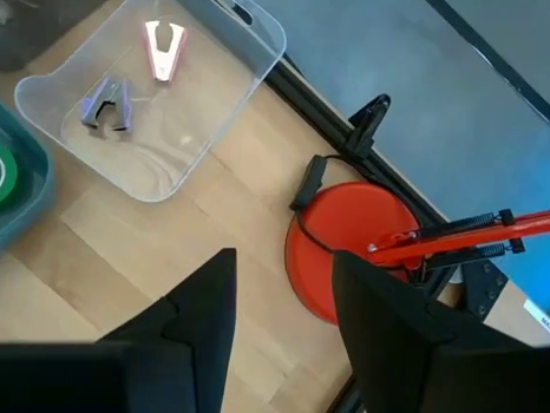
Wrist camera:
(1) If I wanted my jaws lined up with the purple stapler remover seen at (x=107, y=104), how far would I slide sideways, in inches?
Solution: left by 5.8
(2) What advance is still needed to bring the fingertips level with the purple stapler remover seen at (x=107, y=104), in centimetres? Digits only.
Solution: 27.5
